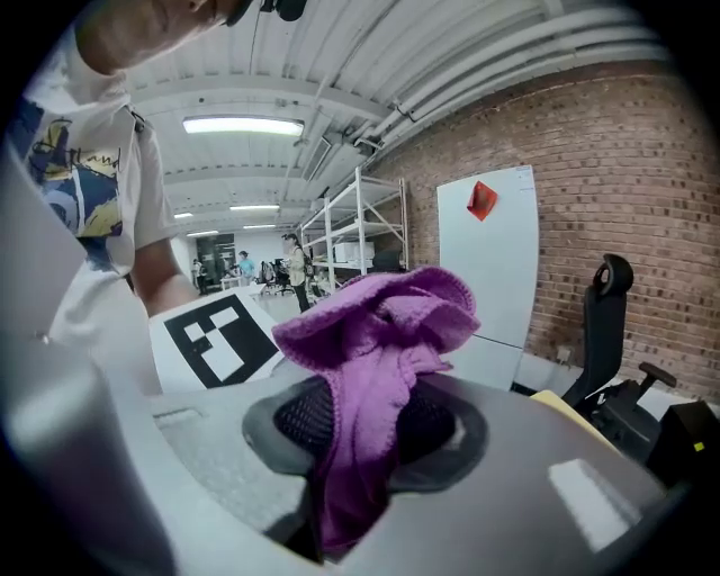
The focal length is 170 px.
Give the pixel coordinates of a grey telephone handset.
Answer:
(540,450)

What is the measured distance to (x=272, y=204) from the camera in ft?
13.946

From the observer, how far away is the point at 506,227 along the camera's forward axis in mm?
599

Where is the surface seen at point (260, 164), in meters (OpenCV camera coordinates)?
(-1.757, -2.049, 2.322)

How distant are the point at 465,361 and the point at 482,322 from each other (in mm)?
273

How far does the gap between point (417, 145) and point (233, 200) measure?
14.702 feet

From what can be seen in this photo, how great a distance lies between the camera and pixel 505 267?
2.079ft

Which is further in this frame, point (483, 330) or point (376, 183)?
point (376, 183)

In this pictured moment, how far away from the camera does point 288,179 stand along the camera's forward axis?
9.145ft

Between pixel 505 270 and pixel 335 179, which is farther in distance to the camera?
pixel 335 179

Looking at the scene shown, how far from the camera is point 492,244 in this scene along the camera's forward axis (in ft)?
2.197

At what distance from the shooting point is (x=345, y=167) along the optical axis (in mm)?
2316

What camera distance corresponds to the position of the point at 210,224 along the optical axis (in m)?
4.188

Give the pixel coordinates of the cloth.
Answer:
[389, 339]

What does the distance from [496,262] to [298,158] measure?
3.099 metres

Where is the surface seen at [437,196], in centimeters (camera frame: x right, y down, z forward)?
(72.2, -85.1, 147.6)

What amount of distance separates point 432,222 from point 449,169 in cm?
53.1

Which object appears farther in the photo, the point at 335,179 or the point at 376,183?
the point at 335,179

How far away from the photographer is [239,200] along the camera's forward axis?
3621mm
